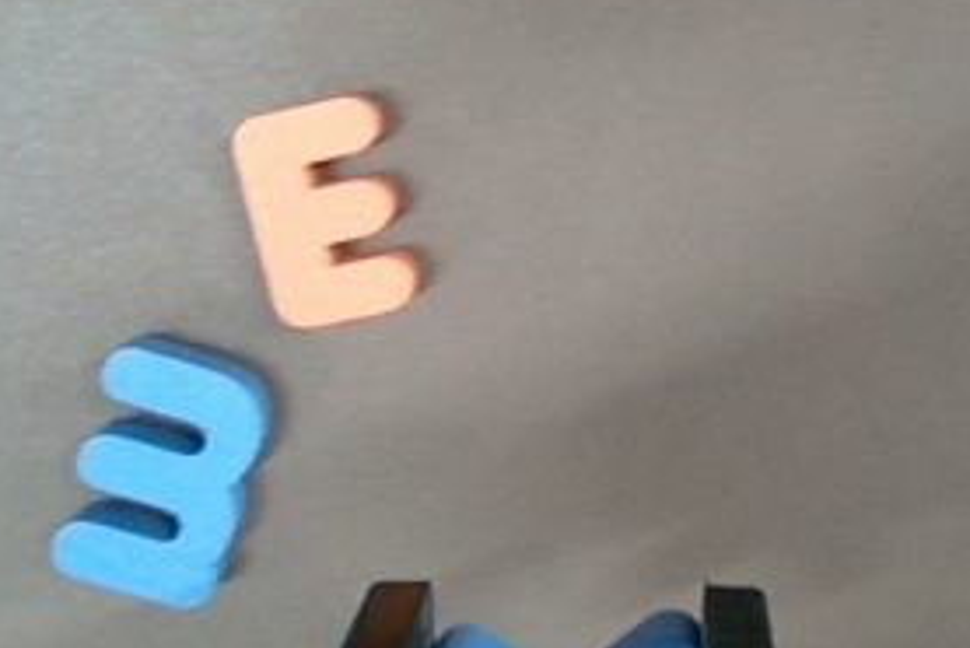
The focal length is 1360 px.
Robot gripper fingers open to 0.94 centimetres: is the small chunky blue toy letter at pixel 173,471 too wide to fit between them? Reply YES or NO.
YES
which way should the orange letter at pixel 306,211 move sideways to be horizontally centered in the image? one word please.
right
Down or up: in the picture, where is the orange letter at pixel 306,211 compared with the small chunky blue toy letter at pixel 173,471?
up
